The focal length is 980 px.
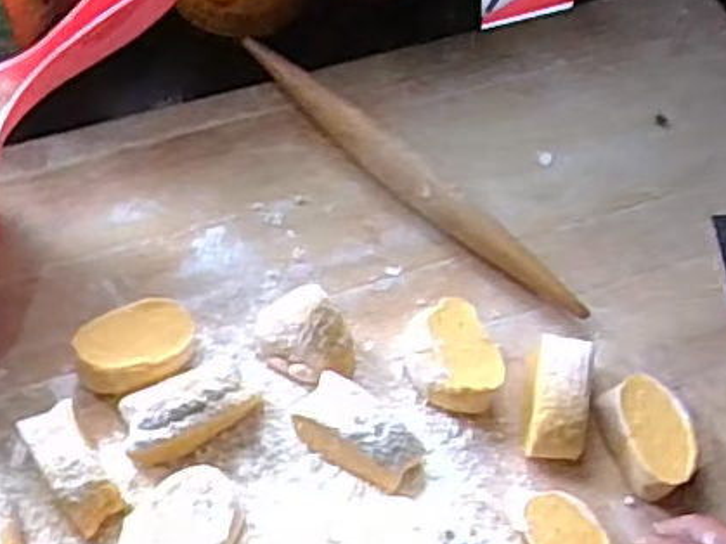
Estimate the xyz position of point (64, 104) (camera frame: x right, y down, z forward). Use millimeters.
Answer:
(-197, -111, 642)

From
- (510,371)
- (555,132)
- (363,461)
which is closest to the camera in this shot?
(363,461)

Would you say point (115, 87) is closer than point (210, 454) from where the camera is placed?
No

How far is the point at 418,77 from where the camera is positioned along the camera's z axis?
0.61 meters

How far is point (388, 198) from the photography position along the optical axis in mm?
570

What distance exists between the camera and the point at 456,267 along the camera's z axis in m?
0.55

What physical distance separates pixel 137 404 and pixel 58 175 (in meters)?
0.16

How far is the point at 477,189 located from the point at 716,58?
181 millimetres

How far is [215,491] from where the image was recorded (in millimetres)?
459

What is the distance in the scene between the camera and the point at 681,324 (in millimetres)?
538

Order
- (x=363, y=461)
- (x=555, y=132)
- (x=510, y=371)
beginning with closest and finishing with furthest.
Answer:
(x=363, y=461) < (x=510, y=371) < (x=555, y=132)

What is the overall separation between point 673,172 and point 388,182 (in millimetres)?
172

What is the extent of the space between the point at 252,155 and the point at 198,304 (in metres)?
0.10

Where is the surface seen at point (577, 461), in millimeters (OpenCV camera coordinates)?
(108, 96, 500)

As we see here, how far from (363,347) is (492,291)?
8.0 centimetres

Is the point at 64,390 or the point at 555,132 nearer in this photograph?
the point at 64,390

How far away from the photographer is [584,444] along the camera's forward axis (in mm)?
490

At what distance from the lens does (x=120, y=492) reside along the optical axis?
46.0cm

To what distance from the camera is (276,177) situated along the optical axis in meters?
0.57

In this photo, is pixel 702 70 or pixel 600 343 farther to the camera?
pixel 702 70

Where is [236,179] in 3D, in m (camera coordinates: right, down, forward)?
(-0.073, -0.054, 0.567)

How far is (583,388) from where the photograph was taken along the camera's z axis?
0.48 meters

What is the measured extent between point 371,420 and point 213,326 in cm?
10.9
